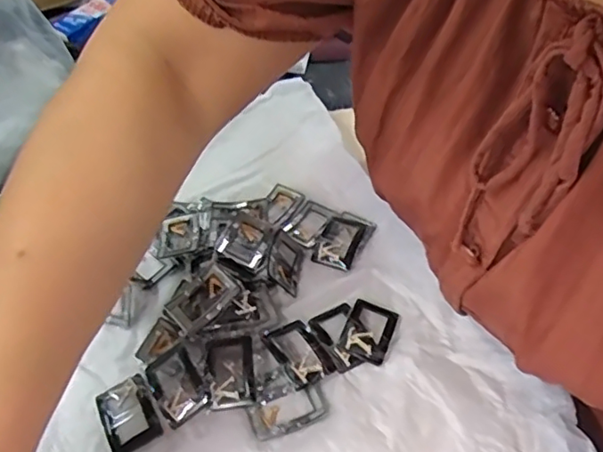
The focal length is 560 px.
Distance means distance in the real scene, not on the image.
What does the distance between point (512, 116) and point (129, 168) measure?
0.165m

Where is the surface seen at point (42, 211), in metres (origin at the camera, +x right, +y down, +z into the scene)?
(-0.108, -0.006, 0.233)

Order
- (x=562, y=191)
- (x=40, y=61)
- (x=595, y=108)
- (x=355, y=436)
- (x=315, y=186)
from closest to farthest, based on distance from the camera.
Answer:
(x=595, y=108) → (x=562, y=191) → (x=355, y=436) → (x=315, y=186) → (x=40, y=61)

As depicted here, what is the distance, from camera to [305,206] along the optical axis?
424mm

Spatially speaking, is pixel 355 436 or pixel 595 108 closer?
pixel 595 108

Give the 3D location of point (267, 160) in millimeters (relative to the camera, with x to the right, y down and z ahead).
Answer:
(-27, -53, 455)

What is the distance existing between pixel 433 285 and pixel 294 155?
158 millimetres

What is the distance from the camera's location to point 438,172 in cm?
26.7

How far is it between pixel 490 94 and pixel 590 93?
0.165 ft

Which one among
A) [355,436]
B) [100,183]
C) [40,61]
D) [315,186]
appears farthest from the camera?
[40,61]

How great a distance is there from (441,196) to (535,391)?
0.128m

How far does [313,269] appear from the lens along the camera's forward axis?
0.384m

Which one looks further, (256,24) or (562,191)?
(256,24)

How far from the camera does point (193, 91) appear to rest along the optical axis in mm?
279

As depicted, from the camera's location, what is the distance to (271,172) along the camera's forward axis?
1.474 feet

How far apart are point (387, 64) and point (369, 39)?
0.62 inches

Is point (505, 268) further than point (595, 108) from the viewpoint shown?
Yes

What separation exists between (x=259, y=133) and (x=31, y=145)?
0.238 metres

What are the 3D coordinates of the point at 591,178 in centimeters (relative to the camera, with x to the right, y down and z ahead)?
(10.3, -1.7, 20.2)

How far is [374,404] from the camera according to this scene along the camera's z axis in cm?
31.0

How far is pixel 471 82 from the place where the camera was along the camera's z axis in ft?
0.770

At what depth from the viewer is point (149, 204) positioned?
10.57 inches

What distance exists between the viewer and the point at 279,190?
1.430 ft
